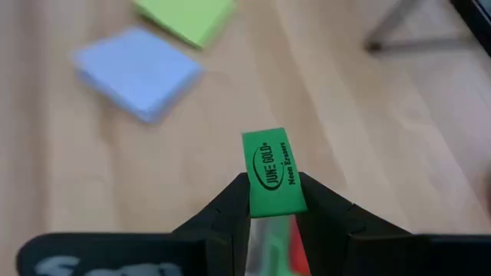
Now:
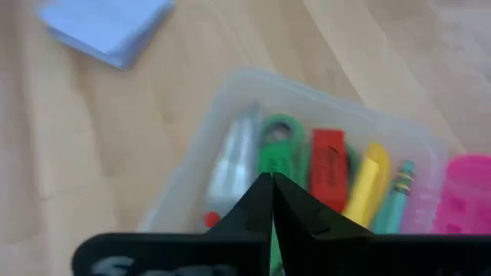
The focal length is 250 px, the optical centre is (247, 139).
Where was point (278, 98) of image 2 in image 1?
hidden
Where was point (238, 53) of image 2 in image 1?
[254, 127]
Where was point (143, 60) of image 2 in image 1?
[169, 117]
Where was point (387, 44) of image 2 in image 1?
[367, 141]
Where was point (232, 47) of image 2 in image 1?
[249, 120]
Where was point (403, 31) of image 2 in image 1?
[378, 132]
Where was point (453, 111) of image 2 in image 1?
[408, 202]
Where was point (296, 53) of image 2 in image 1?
[300, 136]
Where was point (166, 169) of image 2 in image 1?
hidden
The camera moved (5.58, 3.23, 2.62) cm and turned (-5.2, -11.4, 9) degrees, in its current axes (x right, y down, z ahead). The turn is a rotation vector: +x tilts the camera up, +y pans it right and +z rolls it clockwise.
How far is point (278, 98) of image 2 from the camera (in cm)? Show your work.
Match in image 1: hidden, so can't triangulate
Depth by eye ≈ 18.5 cm
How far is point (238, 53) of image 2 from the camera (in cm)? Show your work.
Match in image 1: (254, 127)
Lens distortion: small
Without the rotation = (254, 127) rotated by (5.2, 11.4, -9) degrees = (301, 99)
Shift in x = 301 − 238 = 63 px
Pixels from centre = 301 − 247 = 54 px
Depth = (focal length × move right − pixels from centre × move ahead) / shift = (250 × 5.58 − 54 × 2.62) / 63 = (1395 − 141.48) / 63 = 1253.52 / 63 = 19.9 cm
